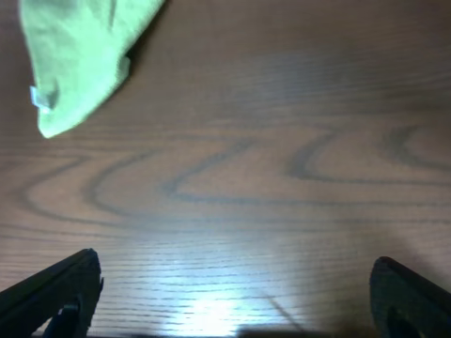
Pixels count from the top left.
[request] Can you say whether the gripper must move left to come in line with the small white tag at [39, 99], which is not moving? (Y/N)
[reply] Y
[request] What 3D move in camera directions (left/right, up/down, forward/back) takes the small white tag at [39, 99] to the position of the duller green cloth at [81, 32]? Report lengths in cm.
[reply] right: 4.7, up: 8.0, forward: 0.3
